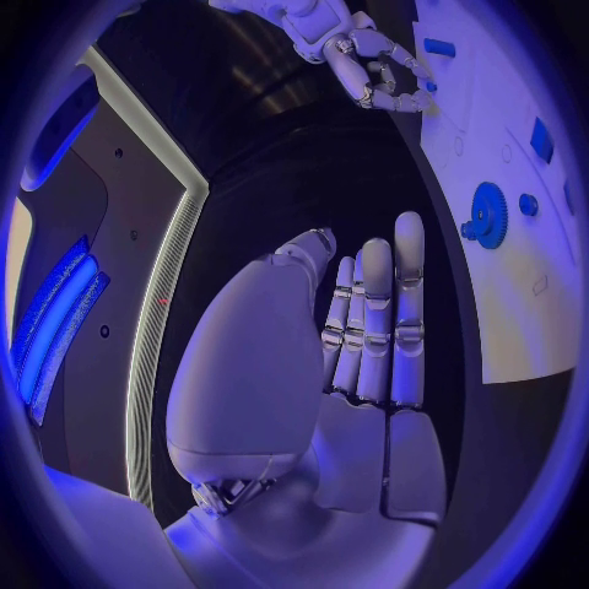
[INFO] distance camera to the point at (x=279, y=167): 1.029 m
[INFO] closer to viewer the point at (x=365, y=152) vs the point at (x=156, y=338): The point at (x=365, y=152)
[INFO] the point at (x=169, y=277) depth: 1.319 m
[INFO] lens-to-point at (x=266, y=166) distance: 1.108 m
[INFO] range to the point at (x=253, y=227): 0.975 m
